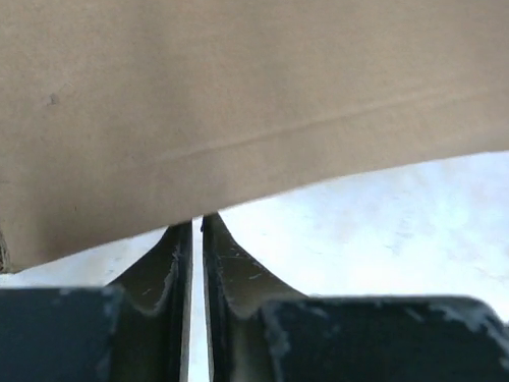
Query: Relative to my gripper, is the cardboard at [131, 80] on the left or the right?
Result: Left.
Query: In the approach direction, what's the distance between the fingertips and the cardboard at [131, 80]?
Result: 3.3cm.
